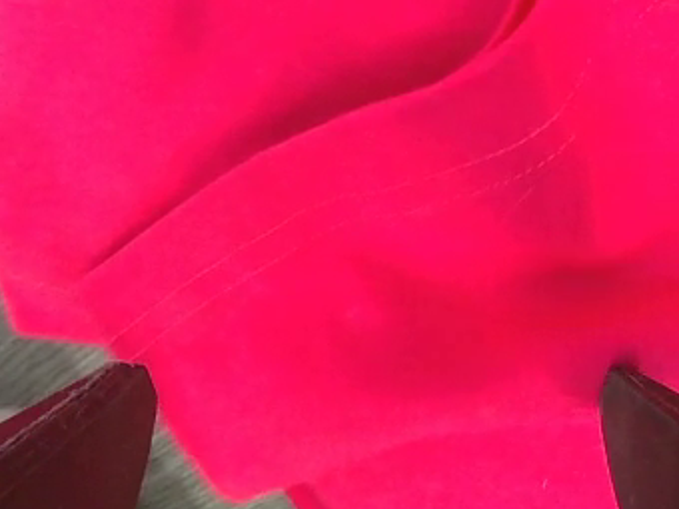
### How far back from the lens is point (474, 426)?
1. 0.084 meters
2. 0.166 meters
2

### What depth would a depth sensor at the camera report for point (586, 202)?
1. 0.031 meters
2. 0.087 meters
3. 0.052 meters
4. 0.145 meters
4

### Who is nearer to the camera, point (236, 320) or point (462, 146)?
1. point (236, 320)
2. point (462, 146)
2

### Ranking point (606, 250) and point (338, 484) by distance from the camera, which comes out farther?
1. point (338, 484)
2. point (606, 250)
1

### How far would I have to move to get from point (606, 250) to point (474, 426) in a straight line?
1. 0.048 meters
2. 0.029 meters
1

